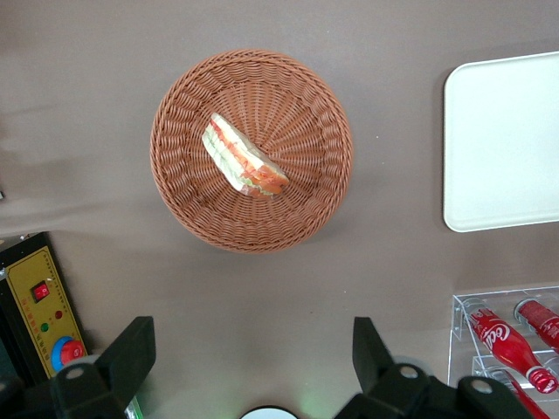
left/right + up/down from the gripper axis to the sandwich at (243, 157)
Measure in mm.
36 millimetres to the left, 78 millimetres up
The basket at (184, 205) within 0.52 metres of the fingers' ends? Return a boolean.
true
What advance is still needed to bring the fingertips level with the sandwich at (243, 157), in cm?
approximately 28.6 centimetres
